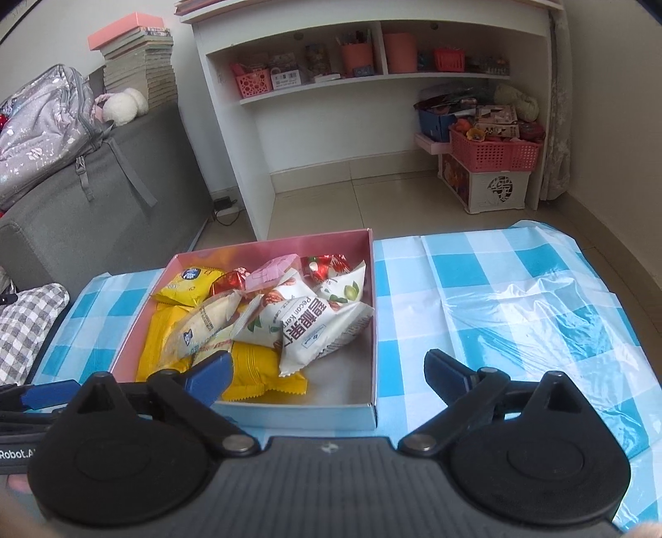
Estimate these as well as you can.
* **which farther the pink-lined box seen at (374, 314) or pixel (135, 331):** Pixel (135, 331).
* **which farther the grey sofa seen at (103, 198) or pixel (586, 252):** Pixel (586, 252).
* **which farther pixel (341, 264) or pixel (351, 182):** Pixel (351, 182).
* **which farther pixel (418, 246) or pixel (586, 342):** Pixel (418, 246).
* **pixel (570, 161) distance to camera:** 72.6 centimetres.
